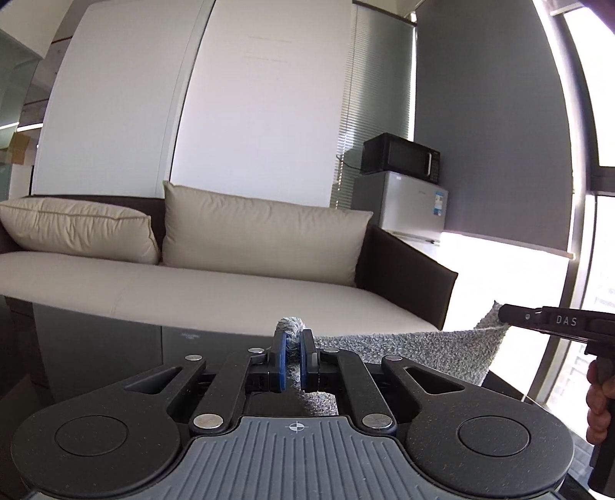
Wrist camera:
Q1. Which is farther out, the surface at (135, 50) or the surface at (240, 288)?
A1. The surface at (135, 50)

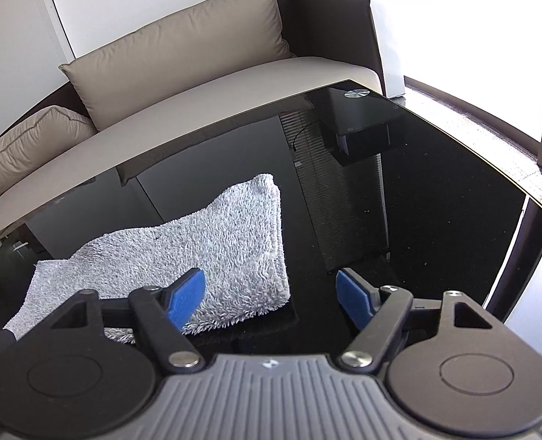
Q2. Which is farther out, the surface at (296, 36) or the surface at (415, 91)?
A2. The surface at (415, 91)

